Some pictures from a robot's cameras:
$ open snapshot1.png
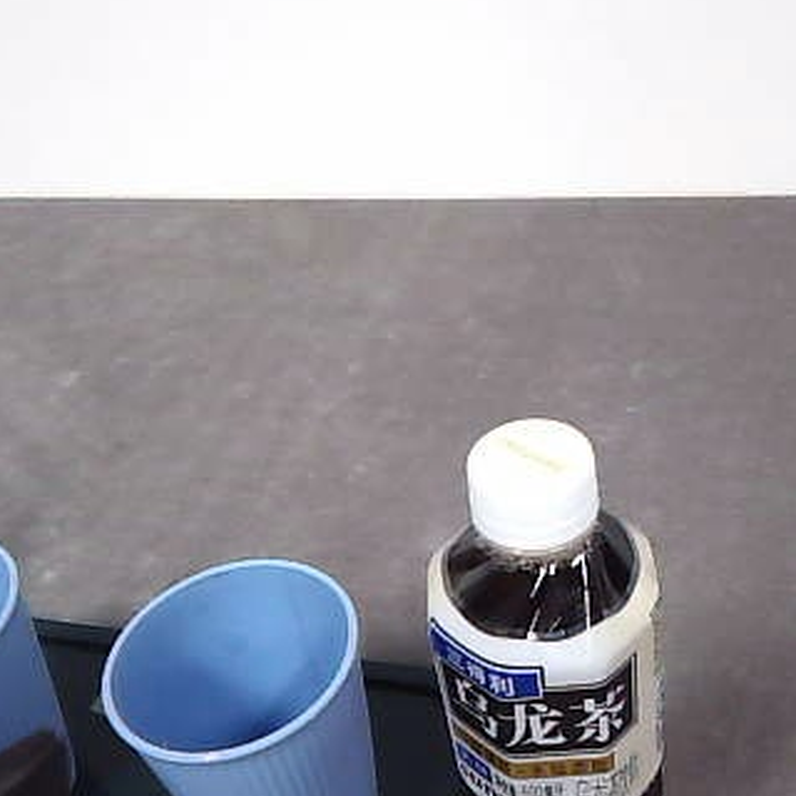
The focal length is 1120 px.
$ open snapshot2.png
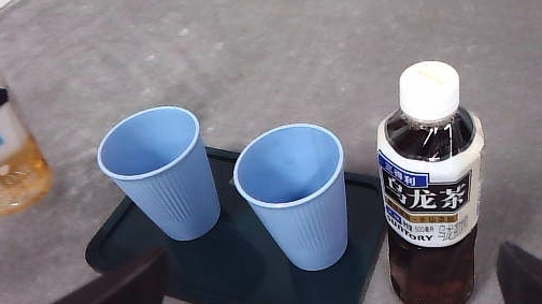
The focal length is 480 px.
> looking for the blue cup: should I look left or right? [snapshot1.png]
left
